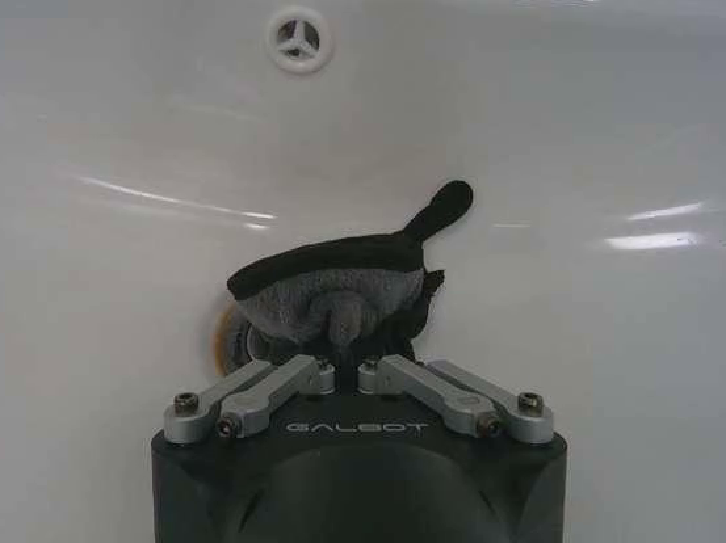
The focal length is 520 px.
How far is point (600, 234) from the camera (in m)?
0.241
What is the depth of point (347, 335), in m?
0.189
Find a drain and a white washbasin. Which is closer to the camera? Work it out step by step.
Drain: pixel (298, 41), depth ≈ 21.9 cm
White washbasin: pixel (108, 143), depth ≈ 25.6 cm
Compare the depths: 21.9 < 25.6
Closer to the camera: drain
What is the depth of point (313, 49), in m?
0.220
